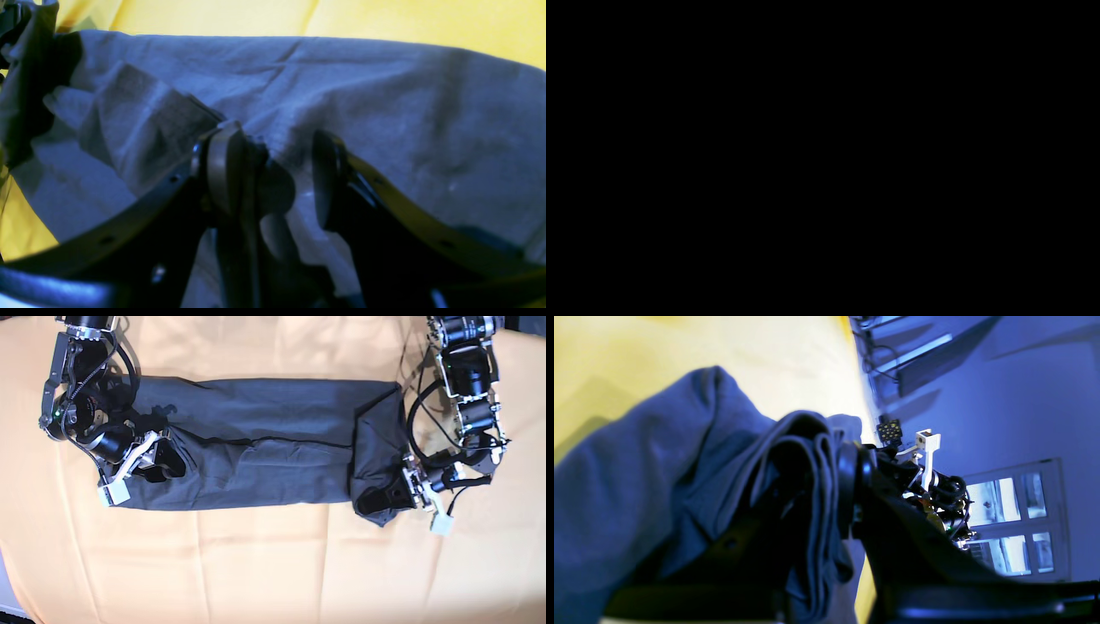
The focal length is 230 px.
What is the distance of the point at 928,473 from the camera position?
0.43 metres

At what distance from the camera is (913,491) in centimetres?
42.5

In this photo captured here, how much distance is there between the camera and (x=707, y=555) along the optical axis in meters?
0.06

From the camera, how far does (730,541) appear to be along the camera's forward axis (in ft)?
0.21

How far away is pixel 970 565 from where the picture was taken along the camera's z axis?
5.9 centimetres

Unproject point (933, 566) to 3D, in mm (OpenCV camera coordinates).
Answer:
(25, 23, 57)

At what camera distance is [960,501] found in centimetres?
44.7

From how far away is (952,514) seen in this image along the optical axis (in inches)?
17.43

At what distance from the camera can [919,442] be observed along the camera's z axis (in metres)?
0.44

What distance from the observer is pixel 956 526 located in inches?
17.55
